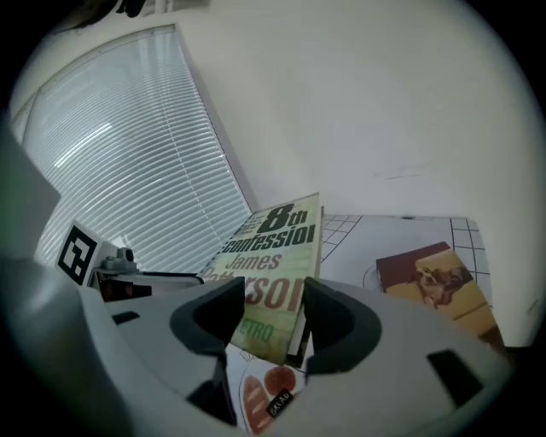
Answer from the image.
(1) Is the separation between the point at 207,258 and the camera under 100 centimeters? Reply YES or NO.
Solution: YES
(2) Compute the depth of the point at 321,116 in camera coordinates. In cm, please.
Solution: 36.5 centimeters
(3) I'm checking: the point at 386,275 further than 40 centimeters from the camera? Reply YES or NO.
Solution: NO
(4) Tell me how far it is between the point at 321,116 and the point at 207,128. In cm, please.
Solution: 41.5 centimeters
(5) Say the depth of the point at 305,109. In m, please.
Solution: 0.390 meters
